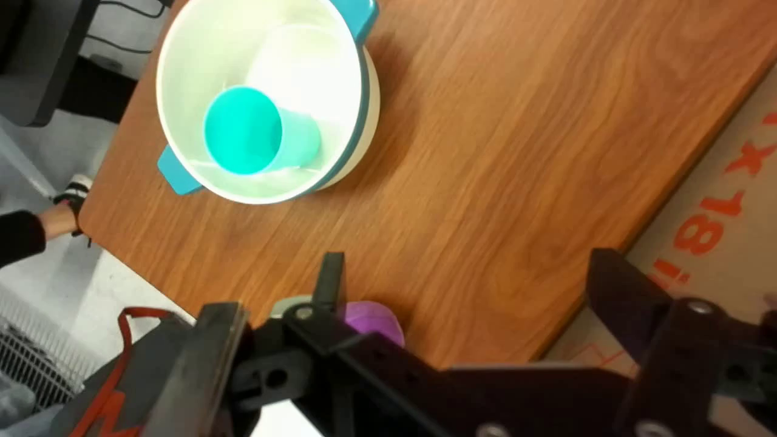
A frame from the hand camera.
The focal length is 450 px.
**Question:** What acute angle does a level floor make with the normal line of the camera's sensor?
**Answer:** 75 degrees

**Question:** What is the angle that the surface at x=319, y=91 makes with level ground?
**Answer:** 6 degrees

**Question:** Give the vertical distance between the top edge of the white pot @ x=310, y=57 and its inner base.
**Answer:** 5.7 centimetres

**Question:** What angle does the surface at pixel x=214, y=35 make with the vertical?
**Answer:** 15 degrees

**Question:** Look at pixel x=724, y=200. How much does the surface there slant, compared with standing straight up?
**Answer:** 19 degrees

